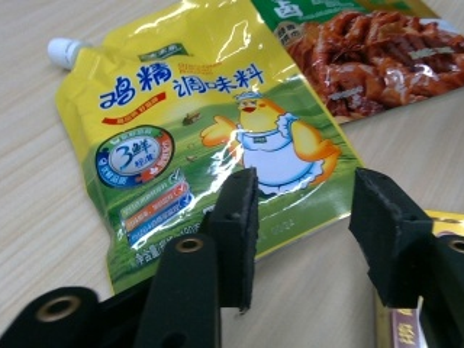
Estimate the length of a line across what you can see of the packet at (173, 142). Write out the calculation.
Actual size ≈ 14.2 cm
Edge pixels: (83, 171), (318, 98)
Apparent size = √((318 - 83)² + (171 - 98)²) = 246 px
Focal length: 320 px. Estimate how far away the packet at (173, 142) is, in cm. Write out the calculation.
Depth = focal length × actual size / apparent size = 320 × 14.2 / 246 = 18.5 cm
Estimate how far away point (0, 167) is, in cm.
18.1
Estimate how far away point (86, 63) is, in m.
0.20
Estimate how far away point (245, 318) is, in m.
0.15
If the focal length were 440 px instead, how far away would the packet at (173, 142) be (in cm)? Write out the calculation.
Depth = focal length × actual size / apparent size = 440 × 14.2 / 246 = 25.4 cm
